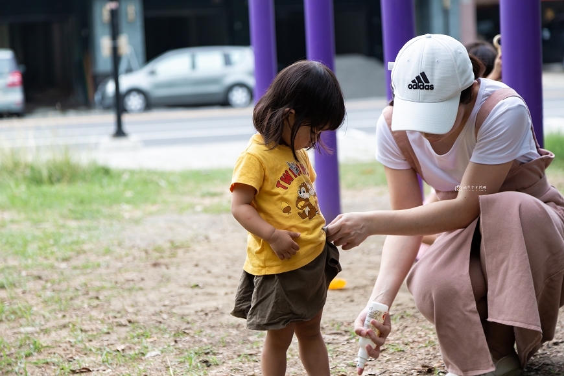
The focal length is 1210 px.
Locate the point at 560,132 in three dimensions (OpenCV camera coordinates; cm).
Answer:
(337, -67, 1466)

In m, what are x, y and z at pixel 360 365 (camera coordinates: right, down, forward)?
(0.25, 0.57, 3.89)

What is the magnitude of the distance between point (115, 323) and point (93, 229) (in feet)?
11.7

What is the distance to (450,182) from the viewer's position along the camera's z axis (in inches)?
166

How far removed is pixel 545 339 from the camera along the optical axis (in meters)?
4.17

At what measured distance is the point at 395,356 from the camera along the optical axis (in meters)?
4.80

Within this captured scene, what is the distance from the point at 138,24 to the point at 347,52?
917 centimetres

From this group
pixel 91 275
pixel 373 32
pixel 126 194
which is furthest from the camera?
pixel 373 32

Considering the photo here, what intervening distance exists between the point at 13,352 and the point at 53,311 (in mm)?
969

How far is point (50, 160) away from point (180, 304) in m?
6.74

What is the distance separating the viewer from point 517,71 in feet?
17.7

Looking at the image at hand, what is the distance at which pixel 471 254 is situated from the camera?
13.1ft

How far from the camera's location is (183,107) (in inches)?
1238

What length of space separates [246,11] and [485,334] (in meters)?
34.1

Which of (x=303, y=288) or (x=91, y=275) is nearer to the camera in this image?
(x=303, y=288)

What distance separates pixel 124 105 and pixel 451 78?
85.3 ft

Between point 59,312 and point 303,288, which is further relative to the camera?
point 59,312

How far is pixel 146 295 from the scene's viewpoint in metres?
6.52

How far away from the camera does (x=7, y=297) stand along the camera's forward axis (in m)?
6.54

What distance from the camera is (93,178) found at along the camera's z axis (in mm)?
12621

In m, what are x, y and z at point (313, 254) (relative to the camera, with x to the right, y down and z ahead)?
(0.10, 0.20, 3.71)

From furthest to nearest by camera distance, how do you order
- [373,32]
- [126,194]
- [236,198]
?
[373,32] > [126,194] > [236,198]
